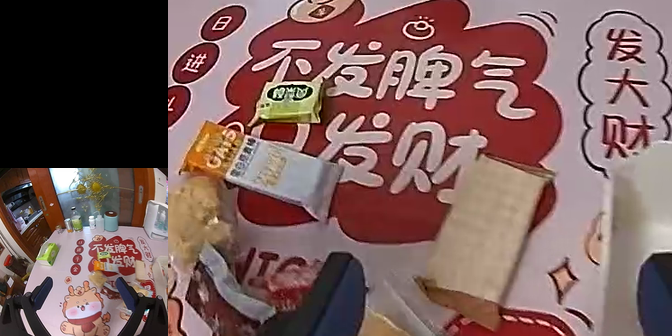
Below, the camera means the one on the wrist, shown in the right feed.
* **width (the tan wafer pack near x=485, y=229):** 6 cm
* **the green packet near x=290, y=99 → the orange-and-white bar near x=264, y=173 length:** 9 cm
